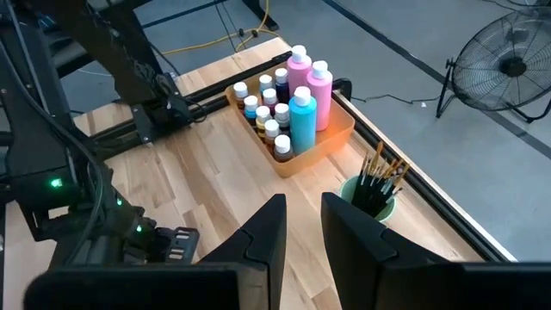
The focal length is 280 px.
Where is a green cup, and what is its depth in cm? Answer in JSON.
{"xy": [347, 189], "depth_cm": 44.4}
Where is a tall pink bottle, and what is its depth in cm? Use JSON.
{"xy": [320, 77], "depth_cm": 52.2}
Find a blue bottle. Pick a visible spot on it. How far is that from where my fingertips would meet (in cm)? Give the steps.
Where the fingertips would meet: pixel (306, 202), depth ≈ 10.9 cm
Blue bottle: pixel (303, 104), depth ≈ 48.1 cm
Forward = object depth − fingertip depth = 48.1 − 10.9 = 37.2 cm
Right of the fingertips ≈ 3.0 cm
Down from the fingertips ≈ -10.6 cm
Straight-line distance = √(forward² + right² + down²) = √(37.2² + 3.0² + (-10.6)²) = 38.8 cm
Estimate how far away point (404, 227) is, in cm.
49.4
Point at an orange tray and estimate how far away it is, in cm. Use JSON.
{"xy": [341, 120], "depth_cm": 59.4}
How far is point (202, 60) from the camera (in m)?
2.178
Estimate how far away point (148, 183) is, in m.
0.584
